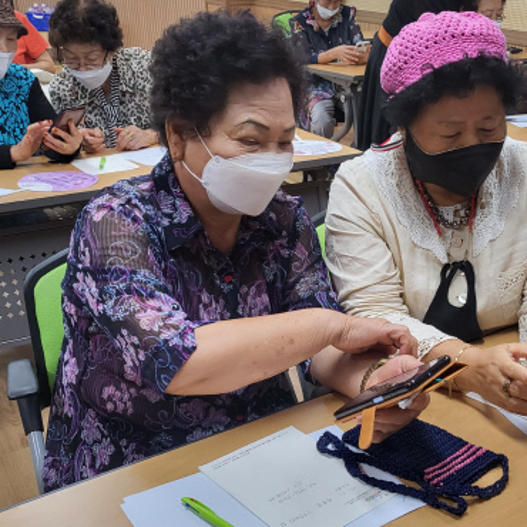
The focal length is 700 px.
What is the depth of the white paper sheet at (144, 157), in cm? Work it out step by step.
Opposite edges: (124, 157), (166, 148)
Real size ≈ 16.9 cm
Apparent size = √((166 - 124)² + (157 - 148)²) = 43 px
Distance = focal length × real size / apparent size = 700 × 16.9 / 43 = 275.1 cm
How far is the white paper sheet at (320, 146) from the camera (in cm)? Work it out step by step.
Opposite edges: (292, 146), (342, 147)
Real size ≈ 20.3 cm
Apparent size = √((342 - 292)² + (147 - 146)²) = 50 px
Distance = focal length × real size / apparent size = 700 × 20.3 / 50 = 284.2 cm
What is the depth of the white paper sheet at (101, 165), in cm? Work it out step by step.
Opposite edges: (72, 163), (138, 165)
Real size ≈ 24.9 cm
Apparent size = √((138 - 72)² + (165 - 163)²) = 66 px
Distance = focal length × real size / apparent size = 700 × 24.9 / 66 = 264.1 cm
